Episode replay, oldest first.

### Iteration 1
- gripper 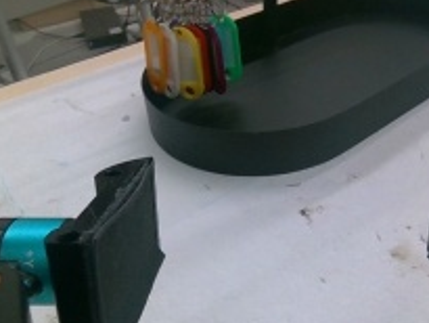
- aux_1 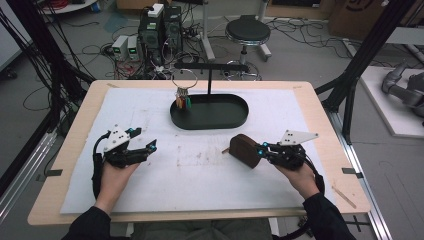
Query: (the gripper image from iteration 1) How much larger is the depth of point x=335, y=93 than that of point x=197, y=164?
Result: 58 millimeters
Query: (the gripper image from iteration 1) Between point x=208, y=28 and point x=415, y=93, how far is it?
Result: 142 millimeters

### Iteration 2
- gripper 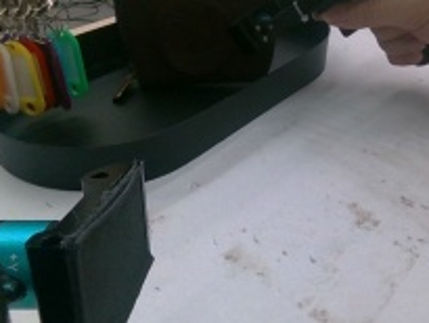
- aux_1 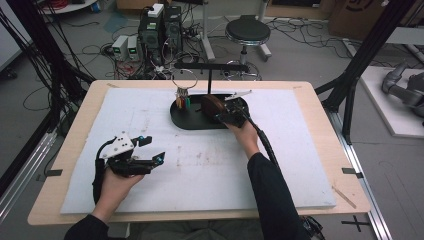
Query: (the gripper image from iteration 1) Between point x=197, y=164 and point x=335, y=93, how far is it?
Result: 125 millimeters
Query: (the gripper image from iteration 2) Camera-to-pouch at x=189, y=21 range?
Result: 324 millimeters
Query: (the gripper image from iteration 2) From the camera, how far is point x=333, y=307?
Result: 196 millimeters
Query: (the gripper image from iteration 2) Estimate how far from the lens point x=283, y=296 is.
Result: 201 millimeters
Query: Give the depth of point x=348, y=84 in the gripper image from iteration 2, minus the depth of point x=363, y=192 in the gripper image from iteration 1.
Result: 130 millimeters
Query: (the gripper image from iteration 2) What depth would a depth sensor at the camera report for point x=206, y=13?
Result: 320 millimeters
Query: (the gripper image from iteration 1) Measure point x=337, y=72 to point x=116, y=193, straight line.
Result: 296 millimeters
